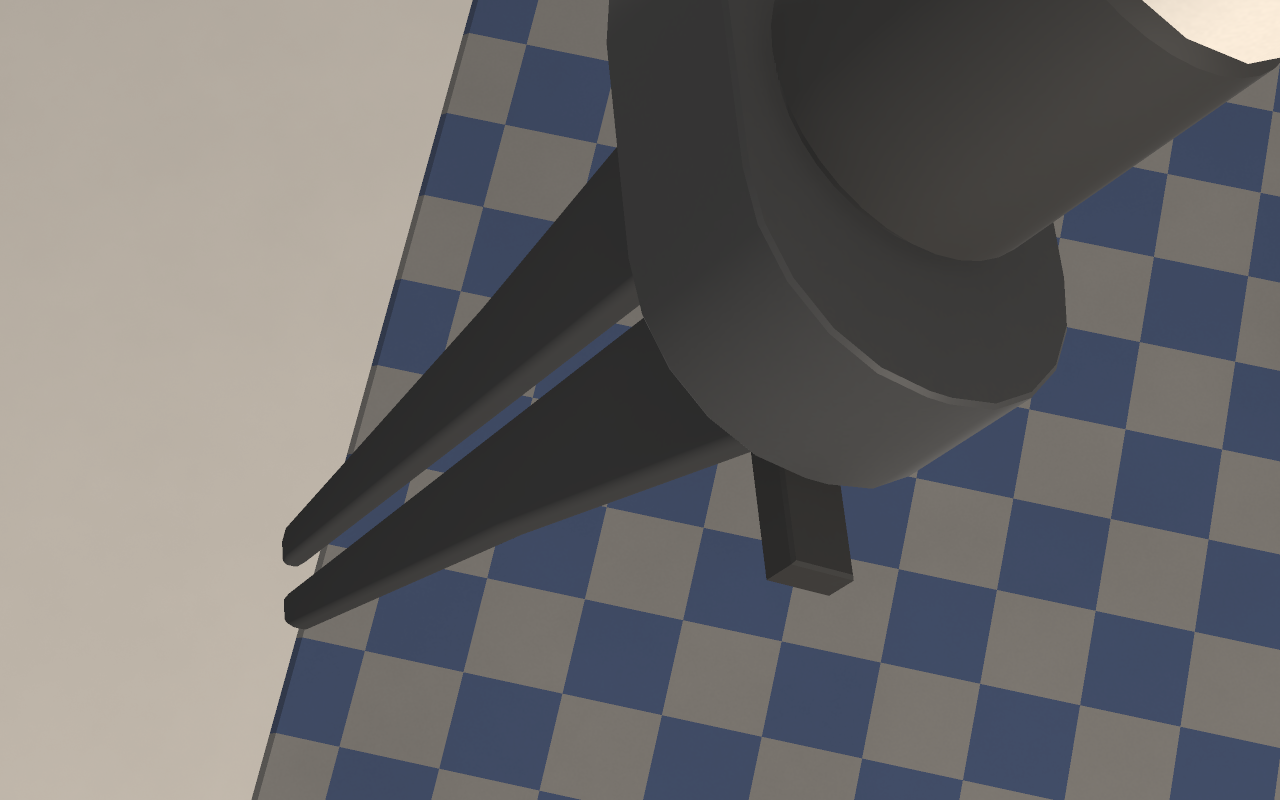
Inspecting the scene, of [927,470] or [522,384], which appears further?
[927,470]

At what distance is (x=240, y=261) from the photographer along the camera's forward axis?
63.30 inches

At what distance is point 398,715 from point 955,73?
18.22 inches

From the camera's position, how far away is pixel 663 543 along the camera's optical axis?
0.794 m

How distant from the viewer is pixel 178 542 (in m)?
1.543

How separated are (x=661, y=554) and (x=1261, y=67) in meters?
0.467

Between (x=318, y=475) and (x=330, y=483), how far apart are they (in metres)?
1.096

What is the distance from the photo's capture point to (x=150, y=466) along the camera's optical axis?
1560mm

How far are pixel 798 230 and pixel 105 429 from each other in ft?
4.122

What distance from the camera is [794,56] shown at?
35.6 centimetres

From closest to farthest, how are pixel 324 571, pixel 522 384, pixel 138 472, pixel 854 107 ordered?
pixel 854 107
pixel 522 384
pixel 324 571
pixel 138 472

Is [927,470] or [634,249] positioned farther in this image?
[927,470]

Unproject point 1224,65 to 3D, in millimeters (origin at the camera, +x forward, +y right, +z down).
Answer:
(333, 68, -39)

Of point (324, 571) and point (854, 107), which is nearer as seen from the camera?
point (854, 107)

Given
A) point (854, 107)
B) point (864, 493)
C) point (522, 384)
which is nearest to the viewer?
point (854, 107)

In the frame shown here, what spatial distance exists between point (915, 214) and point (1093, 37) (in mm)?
37

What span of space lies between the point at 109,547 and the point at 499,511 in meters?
1.149

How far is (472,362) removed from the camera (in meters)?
0.442

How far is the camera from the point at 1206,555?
31.32 inches

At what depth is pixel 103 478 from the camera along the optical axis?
1.557 m

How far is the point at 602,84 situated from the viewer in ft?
2.783

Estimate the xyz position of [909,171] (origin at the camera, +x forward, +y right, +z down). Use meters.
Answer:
(0.350, 0.033, -0.028)

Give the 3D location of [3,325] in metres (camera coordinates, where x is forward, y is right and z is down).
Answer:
(1.590, -0.354, -0.041)
